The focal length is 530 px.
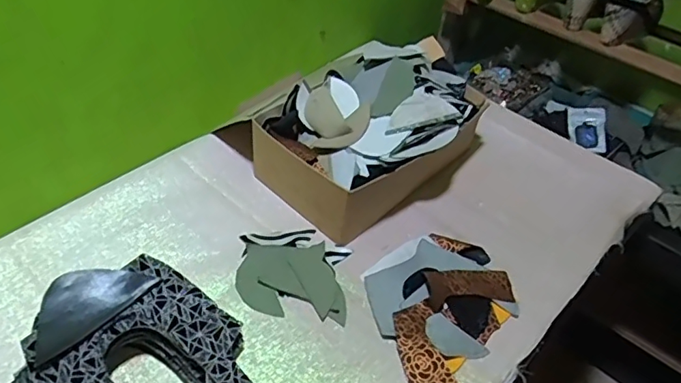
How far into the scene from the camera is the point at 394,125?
759 millimetres

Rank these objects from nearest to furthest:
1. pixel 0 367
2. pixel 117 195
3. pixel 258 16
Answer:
pixel 0 367 → pixel 117 195 → pixel 258 16

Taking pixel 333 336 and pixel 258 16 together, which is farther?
pixel 258 16

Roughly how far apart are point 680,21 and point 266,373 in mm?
983

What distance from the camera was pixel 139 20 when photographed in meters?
0.700

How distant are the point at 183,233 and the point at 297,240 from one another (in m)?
0.159

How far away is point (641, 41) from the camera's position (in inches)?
39.53

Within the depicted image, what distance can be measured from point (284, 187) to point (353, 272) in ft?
0.530

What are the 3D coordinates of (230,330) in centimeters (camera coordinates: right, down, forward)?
(-12.3, 15.5, 59.2)

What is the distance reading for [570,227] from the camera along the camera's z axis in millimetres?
788

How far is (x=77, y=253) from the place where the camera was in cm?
70.1

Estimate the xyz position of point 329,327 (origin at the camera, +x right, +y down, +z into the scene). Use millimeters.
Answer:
(-14, 167, 654)

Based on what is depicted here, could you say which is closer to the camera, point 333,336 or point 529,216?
point 333,336

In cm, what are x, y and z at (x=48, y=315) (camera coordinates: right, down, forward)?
(-29.2, 12.4, 53.3)

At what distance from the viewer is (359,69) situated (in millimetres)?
797

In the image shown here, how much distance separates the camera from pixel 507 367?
63.4 cm

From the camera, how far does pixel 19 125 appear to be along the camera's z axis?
0.641 metres

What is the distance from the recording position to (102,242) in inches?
28.23

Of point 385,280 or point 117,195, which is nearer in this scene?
point 385,280

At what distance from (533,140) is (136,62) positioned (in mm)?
645

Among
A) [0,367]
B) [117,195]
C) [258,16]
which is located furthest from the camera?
[258,16]

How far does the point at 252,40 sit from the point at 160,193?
30.0 centimetres
